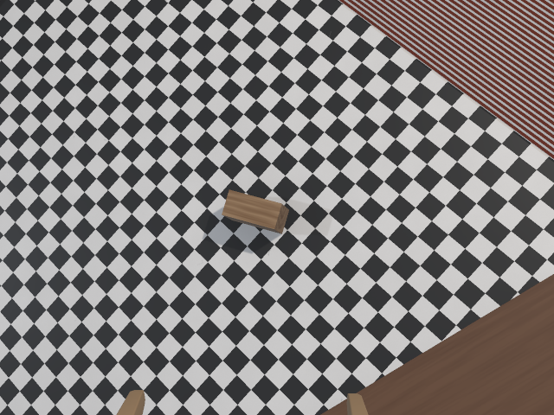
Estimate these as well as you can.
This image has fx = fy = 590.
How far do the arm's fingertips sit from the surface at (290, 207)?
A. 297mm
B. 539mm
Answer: A
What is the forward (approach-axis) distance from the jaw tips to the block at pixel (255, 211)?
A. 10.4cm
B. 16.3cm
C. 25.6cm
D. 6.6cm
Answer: C
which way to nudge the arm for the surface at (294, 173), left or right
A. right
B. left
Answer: A
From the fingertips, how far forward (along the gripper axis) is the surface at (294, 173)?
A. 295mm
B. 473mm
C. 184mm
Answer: A
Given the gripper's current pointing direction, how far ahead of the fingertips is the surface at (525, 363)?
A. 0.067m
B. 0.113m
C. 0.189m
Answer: C
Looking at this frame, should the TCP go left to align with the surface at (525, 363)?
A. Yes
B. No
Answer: B
